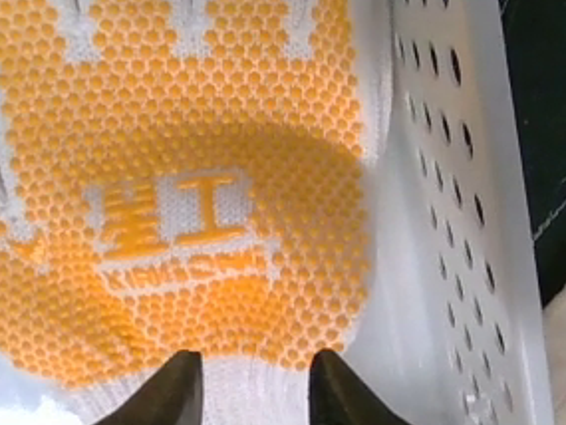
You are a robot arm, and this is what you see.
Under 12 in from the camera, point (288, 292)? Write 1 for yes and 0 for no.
1
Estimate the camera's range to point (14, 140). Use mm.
Approximately 203 mm
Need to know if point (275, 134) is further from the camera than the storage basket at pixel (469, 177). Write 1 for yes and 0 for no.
1
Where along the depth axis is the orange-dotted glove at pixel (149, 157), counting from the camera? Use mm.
Approximately 204 mm
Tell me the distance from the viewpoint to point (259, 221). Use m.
Approximately 0.20 m
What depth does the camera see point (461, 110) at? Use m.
Approximately 0.16 m
